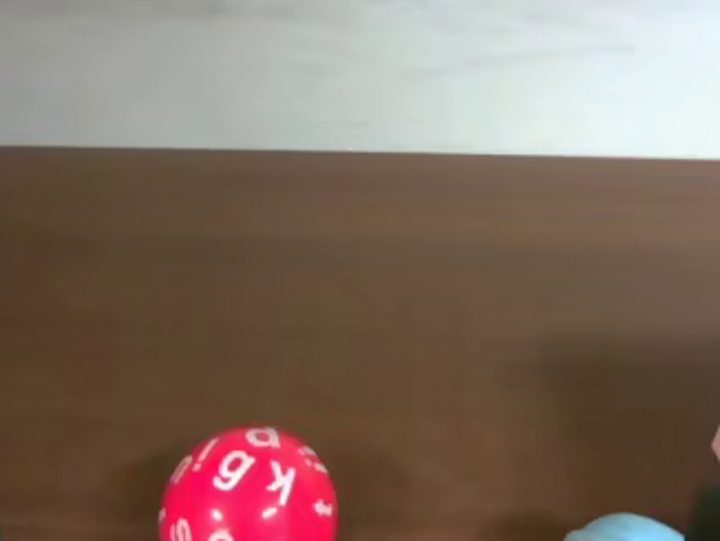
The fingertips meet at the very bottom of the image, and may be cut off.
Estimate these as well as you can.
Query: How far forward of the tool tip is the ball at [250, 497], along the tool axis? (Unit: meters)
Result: Around 0.111 m
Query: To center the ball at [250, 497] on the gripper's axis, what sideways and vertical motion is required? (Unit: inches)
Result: 1.3 in to the left, 4.0 in down
